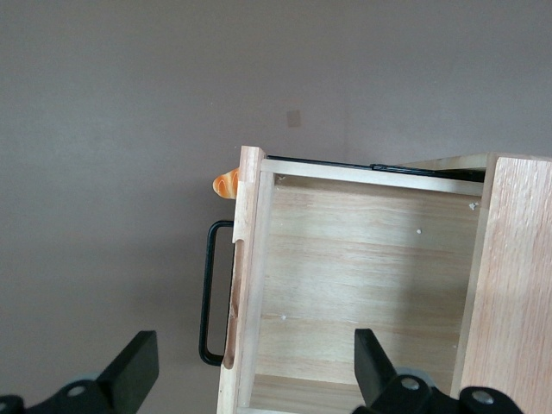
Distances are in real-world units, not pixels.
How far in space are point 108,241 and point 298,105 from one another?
1.455 ft

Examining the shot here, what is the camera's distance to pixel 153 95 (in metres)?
0.611

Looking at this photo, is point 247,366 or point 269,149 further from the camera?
point 269,149

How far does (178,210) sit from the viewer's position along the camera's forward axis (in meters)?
0.631

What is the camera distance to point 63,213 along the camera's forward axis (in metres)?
0.636

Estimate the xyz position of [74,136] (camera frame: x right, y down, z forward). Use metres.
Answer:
(-0.382, -0.141, 0.622)

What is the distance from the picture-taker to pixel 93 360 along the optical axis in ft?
2.180

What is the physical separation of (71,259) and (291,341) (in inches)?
18.76

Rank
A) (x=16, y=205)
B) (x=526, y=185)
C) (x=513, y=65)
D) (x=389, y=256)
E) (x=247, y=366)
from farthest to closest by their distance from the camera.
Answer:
1. (x=16, y=205)
2. (x=513, y=65)
3. (x=389, y=256)
4. (x=247, y=366)
5. (x=526, y=185)

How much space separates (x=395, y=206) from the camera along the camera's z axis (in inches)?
16.13

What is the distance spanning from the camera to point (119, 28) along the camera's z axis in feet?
1.972

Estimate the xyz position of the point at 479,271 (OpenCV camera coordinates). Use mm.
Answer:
(178, 53, 296)

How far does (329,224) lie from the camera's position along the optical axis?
41.4 cm

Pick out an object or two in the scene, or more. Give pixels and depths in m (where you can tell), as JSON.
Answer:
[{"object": "handle", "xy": [207, 294]}, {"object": "drawer", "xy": [362, 294], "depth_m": 0.422}]

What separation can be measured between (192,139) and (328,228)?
0.337m

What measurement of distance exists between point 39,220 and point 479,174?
73.3cm

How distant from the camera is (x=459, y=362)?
0.312m

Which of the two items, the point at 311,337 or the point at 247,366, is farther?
the point at 311,337
